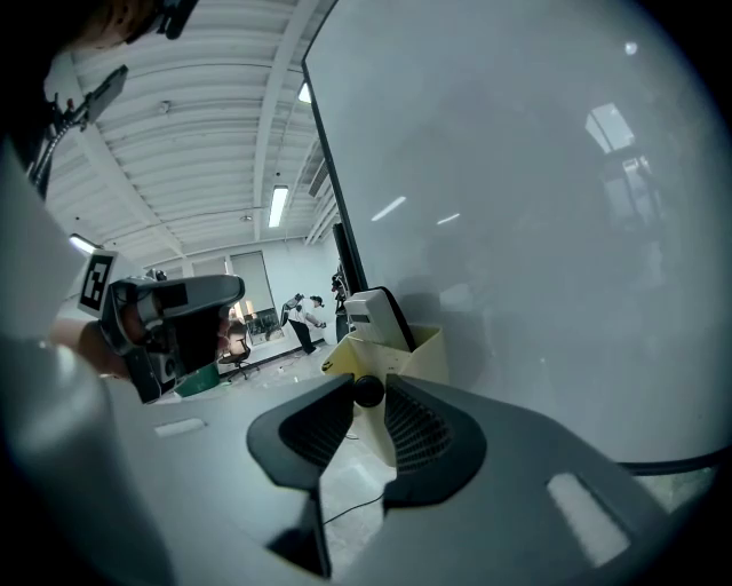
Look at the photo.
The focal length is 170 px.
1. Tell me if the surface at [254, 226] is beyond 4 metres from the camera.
no
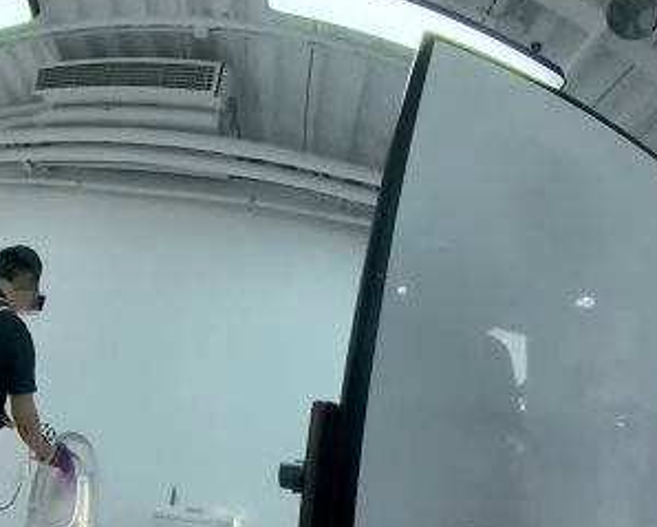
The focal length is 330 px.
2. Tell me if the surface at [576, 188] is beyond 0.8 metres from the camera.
no
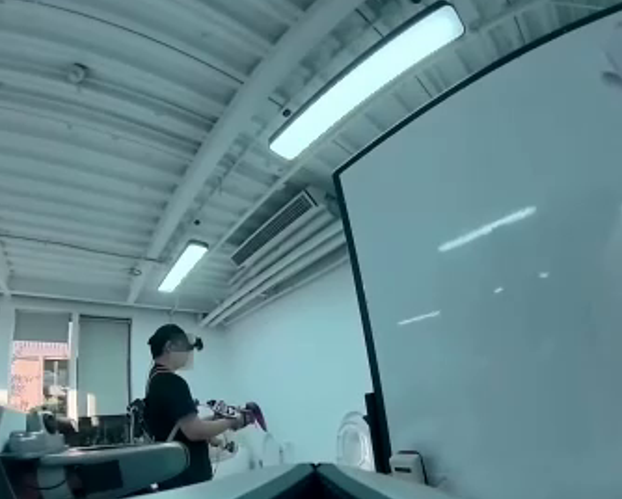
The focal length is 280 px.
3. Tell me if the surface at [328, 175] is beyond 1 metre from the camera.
yes
